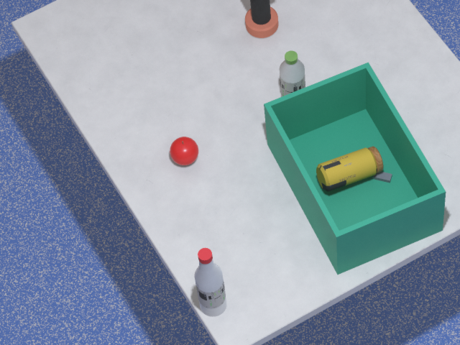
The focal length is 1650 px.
dist the block at [383, 177] to the bottle at [292, 74]	0.3 meters
est. distance the spot at [272, 146] to the jar at [349, 168]	0.2 meters
3D distance between the spot at [364, 169] and the spot at [185, 291]	0.5 meters
the bottle at [292, 74] depth from viewpoint	3.8 meters
line length the spot at [360, 180] to the spot at [426, 50]	0.4 meters
lens-to-jar at [349, 168] distance	3.7 meters
